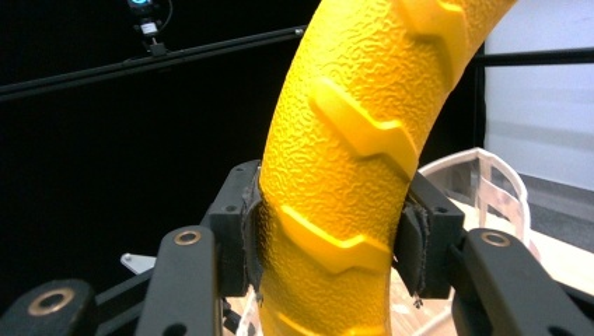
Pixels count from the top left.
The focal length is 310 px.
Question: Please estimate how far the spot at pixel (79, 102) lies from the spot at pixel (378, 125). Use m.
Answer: 1.122 metres

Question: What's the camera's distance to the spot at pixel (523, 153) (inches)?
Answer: 65.2 inches

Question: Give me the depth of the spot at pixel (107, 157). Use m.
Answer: 1.013 metres

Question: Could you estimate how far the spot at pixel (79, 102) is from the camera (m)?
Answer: 0.933 metres

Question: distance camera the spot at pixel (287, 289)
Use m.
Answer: 0.082 metres

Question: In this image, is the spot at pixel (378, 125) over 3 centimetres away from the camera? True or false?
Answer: true

